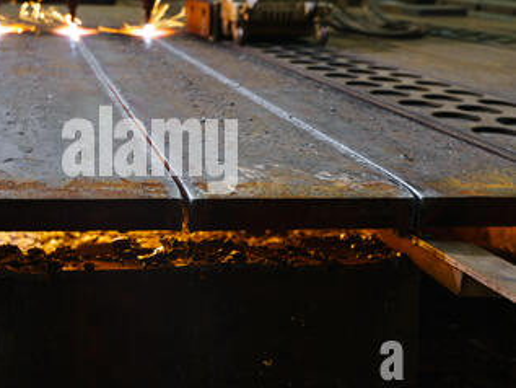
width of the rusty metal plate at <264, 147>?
Roughly 17.7 cm

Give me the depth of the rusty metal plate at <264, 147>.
Roughly 101.2 cm

